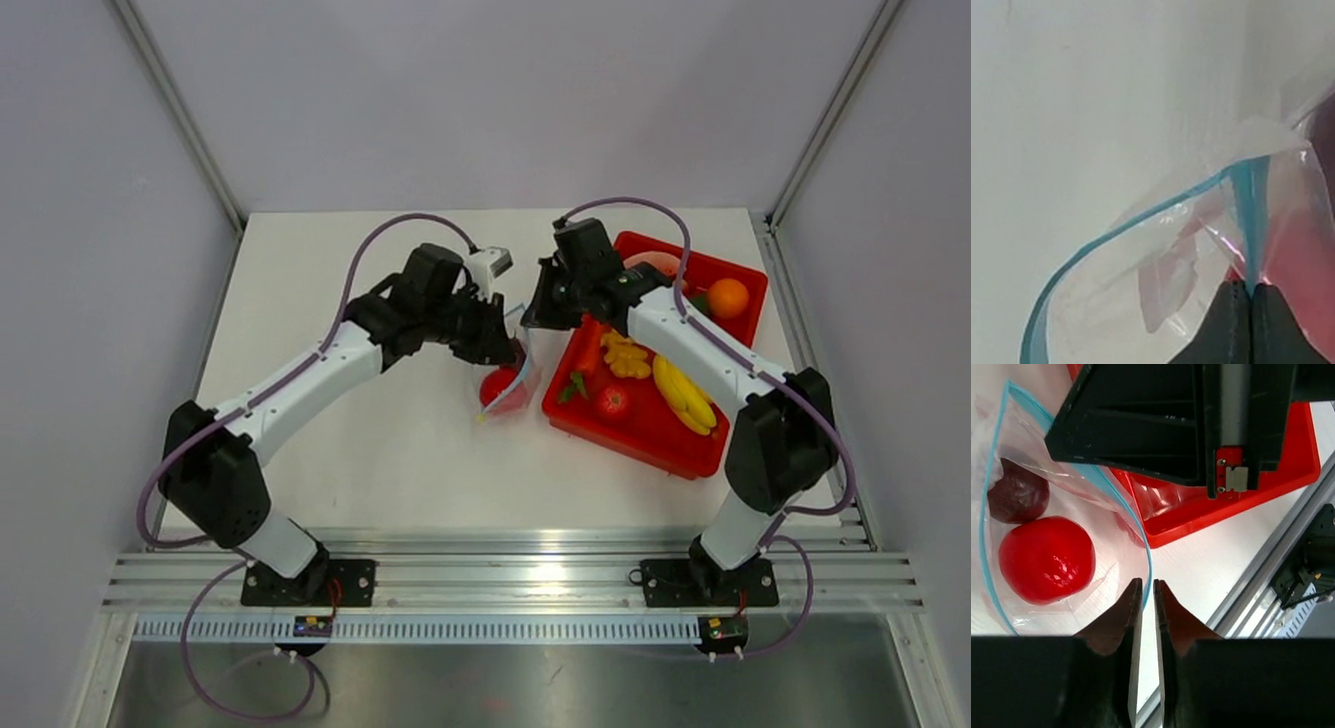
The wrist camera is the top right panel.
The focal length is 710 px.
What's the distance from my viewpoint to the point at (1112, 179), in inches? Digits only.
15.4

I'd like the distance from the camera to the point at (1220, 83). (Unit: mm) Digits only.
339

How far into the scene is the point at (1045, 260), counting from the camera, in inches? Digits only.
17.2

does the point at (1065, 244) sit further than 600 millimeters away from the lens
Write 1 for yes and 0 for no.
0

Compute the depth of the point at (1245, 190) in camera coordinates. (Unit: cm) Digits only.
13.5

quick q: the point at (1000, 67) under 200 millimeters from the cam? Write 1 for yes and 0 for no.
0

